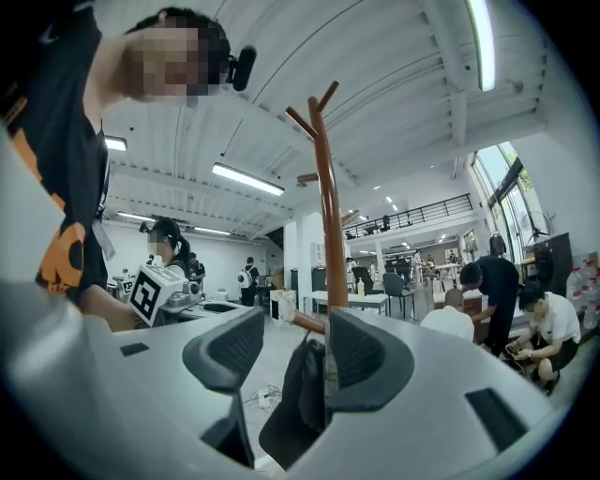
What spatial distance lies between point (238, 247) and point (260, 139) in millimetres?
3752

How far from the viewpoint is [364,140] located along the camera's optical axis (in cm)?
164.2

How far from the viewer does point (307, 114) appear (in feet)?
4.345

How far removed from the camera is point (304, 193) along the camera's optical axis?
10.027 feet

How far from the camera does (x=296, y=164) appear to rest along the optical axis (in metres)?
2.163

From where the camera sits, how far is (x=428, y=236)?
410.0cm

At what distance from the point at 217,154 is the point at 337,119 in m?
1.735

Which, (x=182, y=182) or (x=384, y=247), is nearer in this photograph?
(x=182, y=182)

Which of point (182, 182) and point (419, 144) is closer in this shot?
point (419, 144)

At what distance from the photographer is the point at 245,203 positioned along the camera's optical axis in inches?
120.66

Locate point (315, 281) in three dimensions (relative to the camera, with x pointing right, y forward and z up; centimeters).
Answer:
(35.7, 312.2, -98.9)

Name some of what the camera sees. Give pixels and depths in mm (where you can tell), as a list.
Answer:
- cap (300,404)
- pole (328,217): 234 mm

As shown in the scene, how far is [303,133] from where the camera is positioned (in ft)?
5.186

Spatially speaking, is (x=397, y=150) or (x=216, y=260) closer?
(x=397, y=150)

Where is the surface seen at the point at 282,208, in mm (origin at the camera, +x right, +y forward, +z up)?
(-446, 3654, 775)

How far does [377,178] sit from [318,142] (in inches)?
98.31

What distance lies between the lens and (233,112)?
1.140m

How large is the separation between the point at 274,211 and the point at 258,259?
1956mm
